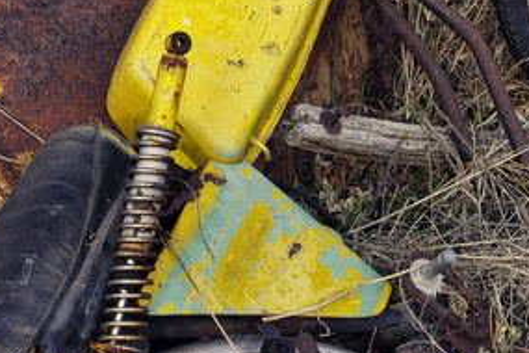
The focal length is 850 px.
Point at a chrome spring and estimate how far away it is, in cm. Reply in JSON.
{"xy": [138, 240], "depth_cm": 90.5}
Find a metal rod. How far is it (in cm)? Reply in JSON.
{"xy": [466, 36], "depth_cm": 125.9}
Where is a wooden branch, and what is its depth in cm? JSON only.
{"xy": [444, 149], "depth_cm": 134.7}
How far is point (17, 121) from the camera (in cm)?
112.0
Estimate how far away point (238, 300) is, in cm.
99.1
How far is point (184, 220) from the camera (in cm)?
99.2
